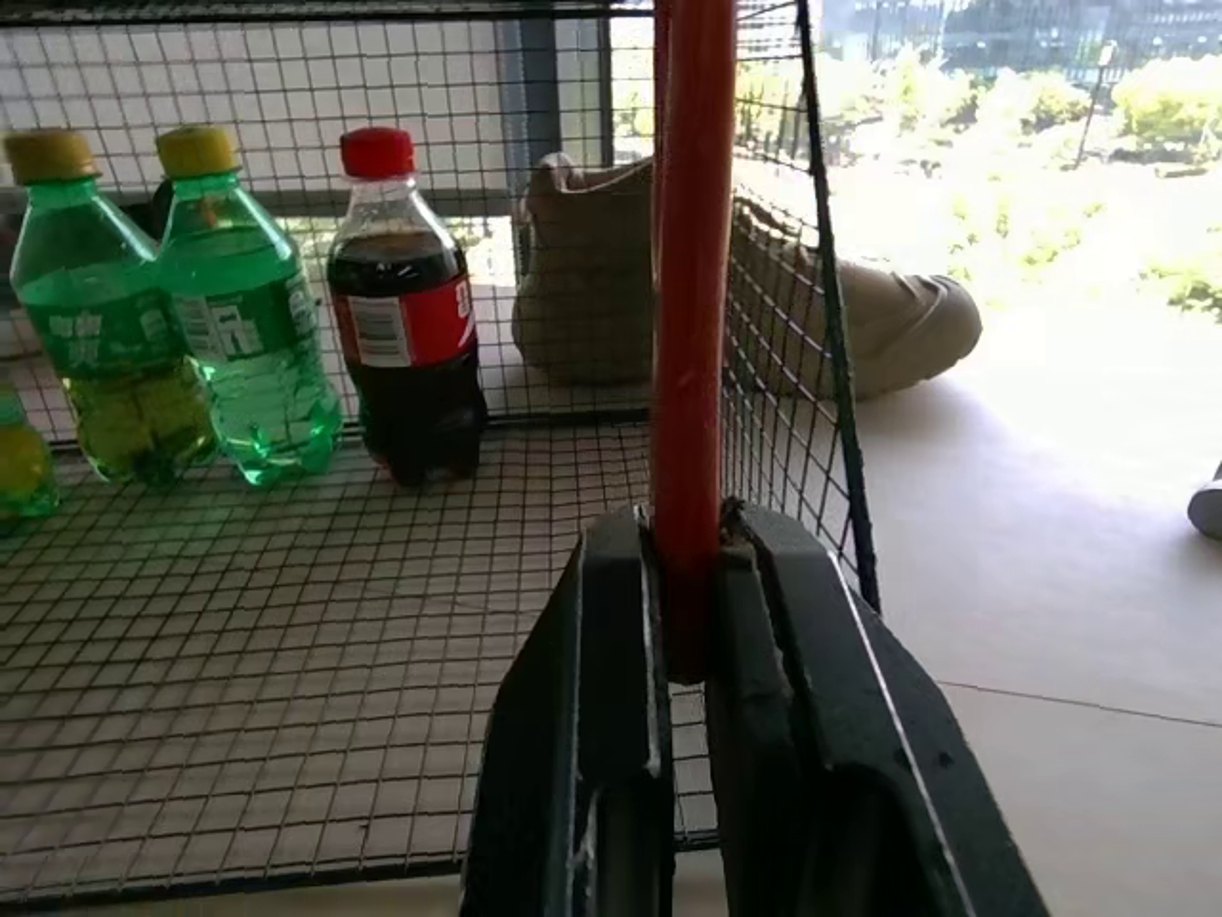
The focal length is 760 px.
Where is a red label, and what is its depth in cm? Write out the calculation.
Pixel: (417, 329)
Opposite edges: (340, 332), (473, 317)
Size in the image = sqrt((473 - 340)^2 + (332 - 317)^2) = 134 px
True size ≈ 5.7 cm
Depth = focal length * true size / size in the image = 760 * 5.7 / 134 = 32.3 cm
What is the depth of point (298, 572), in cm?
31.5
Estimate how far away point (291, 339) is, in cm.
34.0
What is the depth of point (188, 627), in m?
0.286
